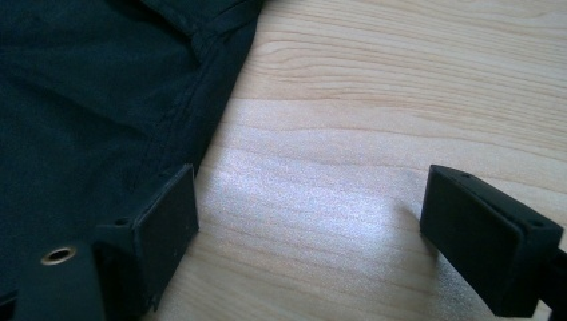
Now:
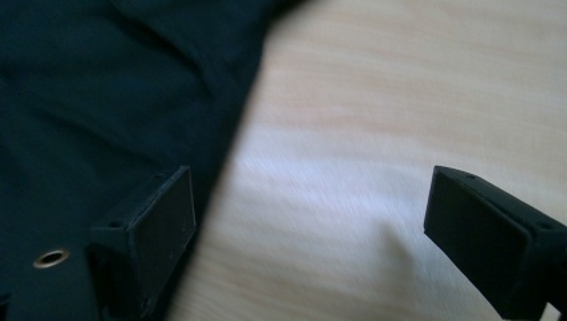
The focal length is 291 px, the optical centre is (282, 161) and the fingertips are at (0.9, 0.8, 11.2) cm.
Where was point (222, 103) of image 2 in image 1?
[212, 73]
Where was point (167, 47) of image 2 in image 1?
[157, 20]
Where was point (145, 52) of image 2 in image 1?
[134, 25]
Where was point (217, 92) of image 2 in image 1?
[206, 63]
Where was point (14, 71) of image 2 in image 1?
out of view
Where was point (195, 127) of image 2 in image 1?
[184, 98]
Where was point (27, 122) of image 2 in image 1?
[6, 92]
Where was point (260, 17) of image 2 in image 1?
out of view
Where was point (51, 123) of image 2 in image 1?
[32, 93]
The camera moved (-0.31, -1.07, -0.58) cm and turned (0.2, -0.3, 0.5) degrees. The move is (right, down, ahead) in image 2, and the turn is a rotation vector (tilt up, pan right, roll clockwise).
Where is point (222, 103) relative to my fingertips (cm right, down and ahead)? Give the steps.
In image 1: (212, 73)
Lens distortion: small
Without the rotation = (212, 73) rotated by (-0.2, 0.3, -0.5) degrees = (213, 75)
Shift in y = 75 - 103 = -28 px
Pixels from centre = 75 - 161 = -86 px
Depth = (focal length × move down - pixels from centre × move ahead) / shift = (291 × (-1.07) - (-86) × (-0.58)) / (-28) = (-311.37 - 49.88) / (-28) = -361.25 / (-28) = 12.9 cm
Right of the camera = (x - centre x) × depth / focal length = (222 - 282) × 12.9 / 291 = -2.7 cm
Down from the camera = (y - centre y) × depth / focal length = (103 - 161) × 12.9 / 291 = -2.6 cm
Offset = (right, down, depth) - fingertips = (-2.7, -2.6, 12.9) - (0.9, 0.8, 11.2) = (-3.6, -3.4, 1.7) cm
Would the fingertips close on that exact spot? no
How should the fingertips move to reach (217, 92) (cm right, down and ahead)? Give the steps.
In image 1: (206, 63)
Lens distortion: small
Without the rotation = (206, 63) rotated by (-0.2, 0.3, -0.5) degrees = (207, 65)
Shift in y = 65 - 92 = -27 px
Pixels from centre = 65 - 161 = -96 px
Depth = (focal length × move down - pixels from centre × move ahead) / shift = (291 × (-1.07) - (-96) × (-0.58)) / (-27) = (-311.37 - 55.68) / (-27) = -367.05 / (-27) = 13.6 cm
Right of the camera = (x - centre x) × depth / focal length = (217 - 282) × 13.6 / 291 = -3.0 cm
Down from the camera = (y - centre y) × depth / focal length = (92 - 161) × 13.6 / 291 = -3.2 cm
Offset = (right, down, depth) - fingertips = (-3.0, -3.2, 13.6) - (0.9, 0.8, 11.2) = (-3.9, -4.0, 2.4) cm
Would the fingertips close on that exact spot? no
